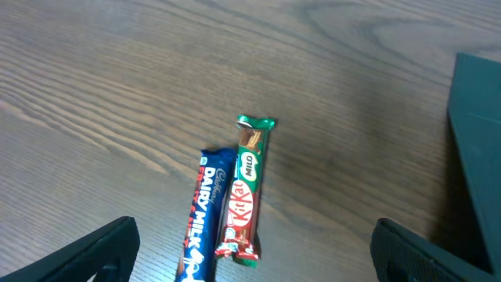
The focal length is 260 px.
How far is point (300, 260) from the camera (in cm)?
23.5
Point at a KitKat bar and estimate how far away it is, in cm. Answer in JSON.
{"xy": [236, 246], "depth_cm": 22.8}
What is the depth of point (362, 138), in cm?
26.8
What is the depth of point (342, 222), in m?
0.243
